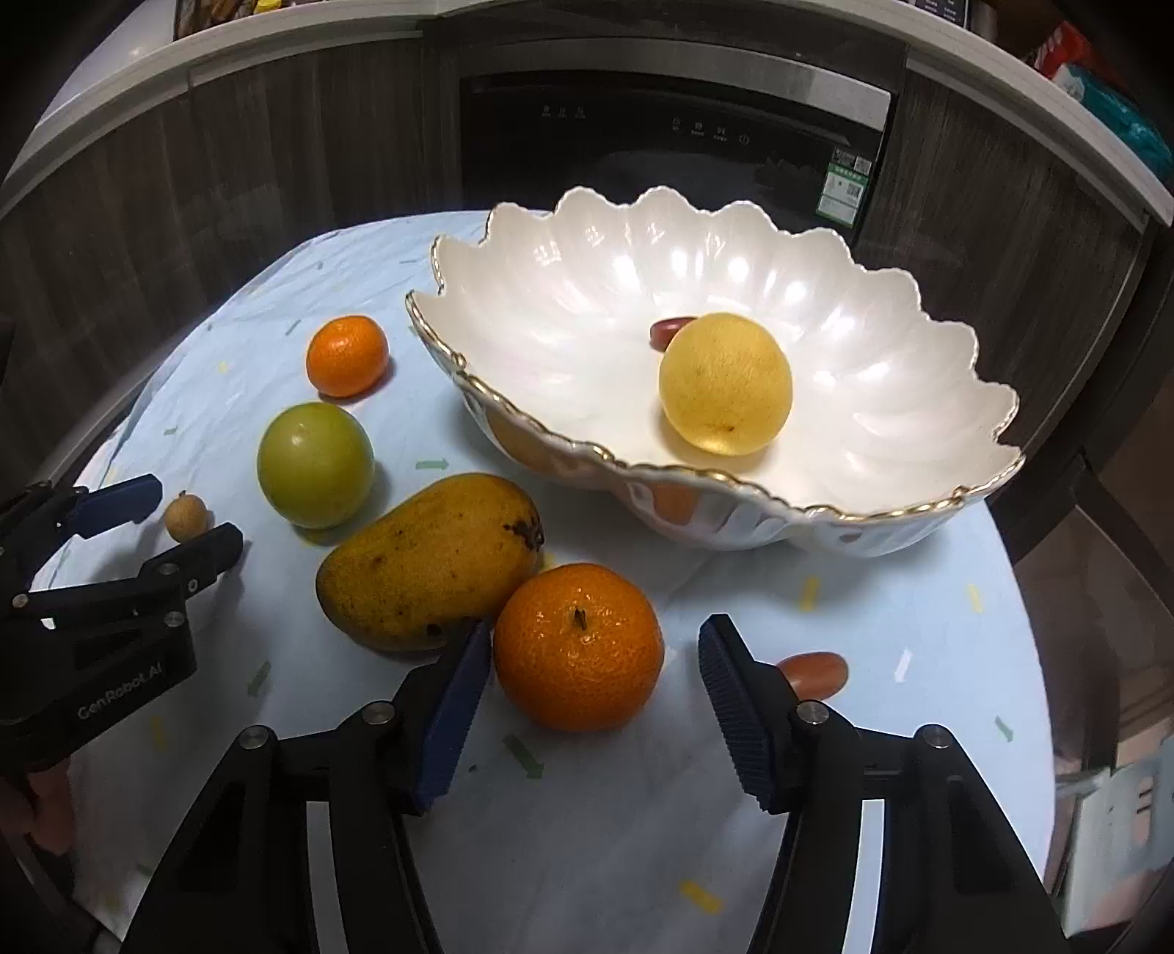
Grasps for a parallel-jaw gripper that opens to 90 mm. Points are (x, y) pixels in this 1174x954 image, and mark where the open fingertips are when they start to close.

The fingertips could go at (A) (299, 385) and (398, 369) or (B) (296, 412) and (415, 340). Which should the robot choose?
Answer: A

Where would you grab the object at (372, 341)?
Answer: [[310, 418], [386, 327]]

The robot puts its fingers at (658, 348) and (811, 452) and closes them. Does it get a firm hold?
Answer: Yes

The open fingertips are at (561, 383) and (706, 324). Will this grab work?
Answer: No

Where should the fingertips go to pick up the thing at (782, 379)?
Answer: [[632, 374], [807, 435]]

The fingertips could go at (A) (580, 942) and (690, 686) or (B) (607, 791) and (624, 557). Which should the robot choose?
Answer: B

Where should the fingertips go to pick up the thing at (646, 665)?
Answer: [[457, 647], [693, 668]]

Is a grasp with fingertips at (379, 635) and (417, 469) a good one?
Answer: No

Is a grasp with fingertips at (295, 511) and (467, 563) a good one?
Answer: No

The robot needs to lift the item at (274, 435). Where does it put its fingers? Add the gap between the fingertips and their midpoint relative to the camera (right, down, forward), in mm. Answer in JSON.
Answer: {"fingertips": [[251, 520], [393, 431]], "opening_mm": 72, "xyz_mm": [-110, -13, 159]}

